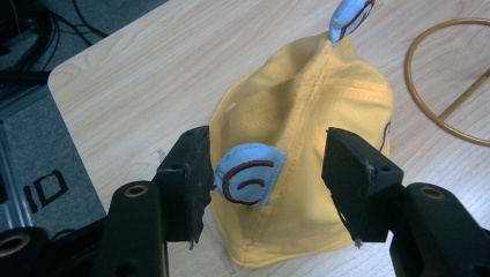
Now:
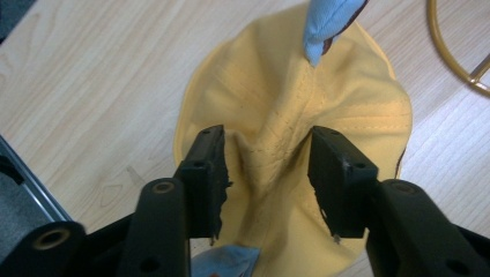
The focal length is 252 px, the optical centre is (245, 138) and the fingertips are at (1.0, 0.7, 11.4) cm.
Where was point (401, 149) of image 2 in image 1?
[387, 119]
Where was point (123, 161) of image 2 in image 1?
[156, 143]
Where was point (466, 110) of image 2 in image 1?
[436, 142]
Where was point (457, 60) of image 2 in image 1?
[427, 106]
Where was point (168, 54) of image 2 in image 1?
[214, 72]
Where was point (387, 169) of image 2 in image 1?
[376, 130]
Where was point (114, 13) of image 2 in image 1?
[181, 40]
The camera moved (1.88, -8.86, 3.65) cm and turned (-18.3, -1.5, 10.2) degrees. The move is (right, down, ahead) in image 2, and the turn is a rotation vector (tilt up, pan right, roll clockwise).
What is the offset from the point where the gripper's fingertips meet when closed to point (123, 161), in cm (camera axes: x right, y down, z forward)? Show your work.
Match in image 1: (156, 143)
Lens distortion: small
With the camera's turn undone = (156, 143) rotated by (18.3, 1.5, -10.2) degrees = (155, 77)
Disparity in y = 77 - 161 = -84 px
Pixels from centre = 77 - 138 = -61 px
Depth = (focal length × move down - pixels from centre × move ahead) / disparity = (252 × (-8.86) - (-61) × 3.65) / (-84) = (-2232.72 - (-222.65)) / (-84) = -2010.07 / (-84) = 23.9 cm
Right of the camera ≈ -11.7 cm
Down from the camera ≈ 2.1 cm
Offset = (right, down, depth) - fingertips = (-11.7, 2.1, 23.9) - (1.0, 0.7, 11.4) = (-12.7, 1.4, 12.5) cm
Between the fingers? no
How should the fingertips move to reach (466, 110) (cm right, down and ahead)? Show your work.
Match in image 1: (436, 142)
Lens distortion: small
With the camera's turn undone = (436, 142) rotated by (18.3, 1.5, -10.2) degrees = (451, 20)
Disparity in y = 20 - 110 = -90 px
Pixels from centre = 20 - 138 = -118 px
Depth = (focal length × move down - pixels from centre × move ahead) / disparity = (252 × (-8.86) - (-118) × 3.65) / (-90) = (-2232.72 - (-430.7)) / (-90) = -1802.02 / (-90) = 20.0 cm
Right of the camera ≈ 17.8 cm
Down from the camera ≈ -2.3 cm
Offset = (right, down, depth) - fingertips = (17.8, -2.3, 20.0) - (1.0, 0.7, 11.4) = (16.8, -3.0, 8.6) cm
Between the fingers? no
